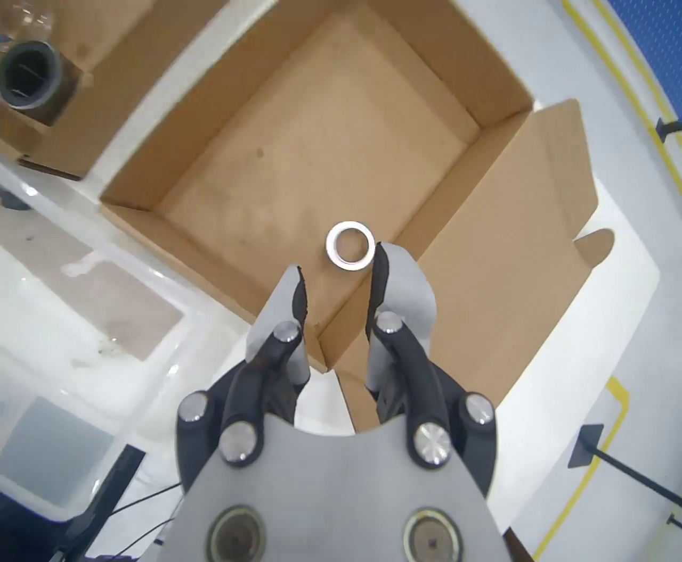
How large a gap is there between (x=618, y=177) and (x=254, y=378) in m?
2.26

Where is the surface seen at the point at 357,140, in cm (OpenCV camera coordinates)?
(1.6, -13.5, 26.1)

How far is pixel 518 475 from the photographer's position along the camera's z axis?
14.68 inches

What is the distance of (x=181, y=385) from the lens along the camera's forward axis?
251mm

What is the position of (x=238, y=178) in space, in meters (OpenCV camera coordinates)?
(-0.098, -0.089, 0.241)

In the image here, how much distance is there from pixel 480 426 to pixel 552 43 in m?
2.06

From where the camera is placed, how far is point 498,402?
0.34m

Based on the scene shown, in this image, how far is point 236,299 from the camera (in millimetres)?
190

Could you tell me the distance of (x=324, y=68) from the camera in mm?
246

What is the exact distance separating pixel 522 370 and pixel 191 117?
0.47 metres

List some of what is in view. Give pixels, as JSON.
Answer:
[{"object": "metal ring", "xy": [349, 245]}]

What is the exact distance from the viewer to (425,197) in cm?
28.4

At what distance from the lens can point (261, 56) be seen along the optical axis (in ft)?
0.68

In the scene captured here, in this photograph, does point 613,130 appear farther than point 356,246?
Yes

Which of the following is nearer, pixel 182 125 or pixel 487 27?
pixel 182 125

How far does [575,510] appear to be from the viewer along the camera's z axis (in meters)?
1.60

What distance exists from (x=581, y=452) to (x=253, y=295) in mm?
2356

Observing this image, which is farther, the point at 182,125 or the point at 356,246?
the point at 356,246
